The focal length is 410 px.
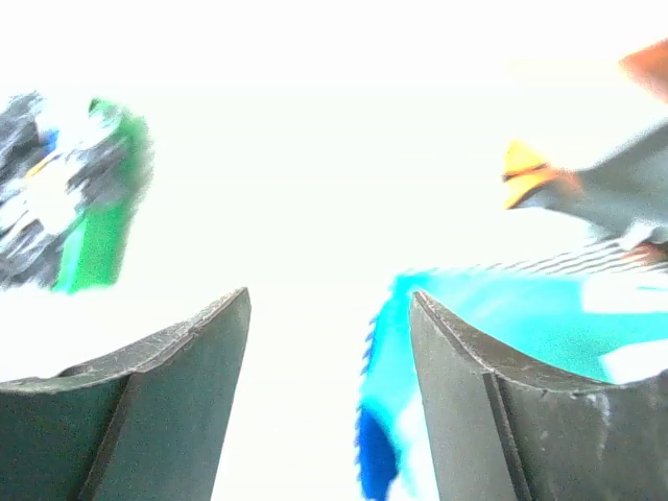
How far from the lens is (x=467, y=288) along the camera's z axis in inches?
8.32

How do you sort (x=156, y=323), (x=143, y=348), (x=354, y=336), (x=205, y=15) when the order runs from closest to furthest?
(x=143, y=348) → (x=354, y=336) → (x=156, y=323) → (x=205, y=15)

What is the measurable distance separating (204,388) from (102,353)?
0.498 metres

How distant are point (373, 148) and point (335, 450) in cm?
24.9

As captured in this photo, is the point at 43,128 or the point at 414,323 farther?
the point at 43,128

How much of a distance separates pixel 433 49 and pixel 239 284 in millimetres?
276

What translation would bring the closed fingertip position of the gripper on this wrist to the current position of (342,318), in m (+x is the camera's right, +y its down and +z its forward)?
(0.006, 0.040, 0.190)

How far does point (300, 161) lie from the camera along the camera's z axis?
1.288 ft

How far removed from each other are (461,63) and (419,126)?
58 mm

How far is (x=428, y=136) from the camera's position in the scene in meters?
0.326

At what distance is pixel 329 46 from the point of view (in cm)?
39.7

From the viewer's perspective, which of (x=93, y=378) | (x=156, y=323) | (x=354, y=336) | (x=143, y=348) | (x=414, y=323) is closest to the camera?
(x=93, y=378)

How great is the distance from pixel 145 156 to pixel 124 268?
0.145m

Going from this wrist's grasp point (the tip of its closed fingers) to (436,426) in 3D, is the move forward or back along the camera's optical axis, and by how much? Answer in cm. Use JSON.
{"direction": "back", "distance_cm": 4.4}

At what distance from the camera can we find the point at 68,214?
0.476 m

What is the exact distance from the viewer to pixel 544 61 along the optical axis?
288mm

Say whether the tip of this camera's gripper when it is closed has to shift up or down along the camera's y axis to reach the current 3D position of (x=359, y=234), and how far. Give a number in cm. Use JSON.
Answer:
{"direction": "up", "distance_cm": 3.0}

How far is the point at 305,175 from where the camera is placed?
0.386 m

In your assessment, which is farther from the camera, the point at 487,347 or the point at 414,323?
the point at 414,323

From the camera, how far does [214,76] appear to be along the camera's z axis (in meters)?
0.485

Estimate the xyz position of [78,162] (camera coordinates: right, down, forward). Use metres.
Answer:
(-0.300, -0.098, 0.463)

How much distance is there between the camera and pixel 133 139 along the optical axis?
0.485 m

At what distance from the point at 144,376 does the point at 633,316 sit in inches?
7.17

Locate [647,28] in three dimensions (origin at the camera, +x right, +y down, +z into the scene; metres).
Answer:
(0.194, -0.140, 0.258)

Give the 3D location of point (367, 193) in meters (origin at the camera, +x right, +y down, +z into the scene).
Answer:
(0.021, -0.046, 0.347)

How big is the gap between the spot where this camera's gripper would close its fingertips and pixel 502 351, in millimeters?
73

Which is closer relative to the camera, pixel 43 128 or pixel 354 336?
pixel 354 336
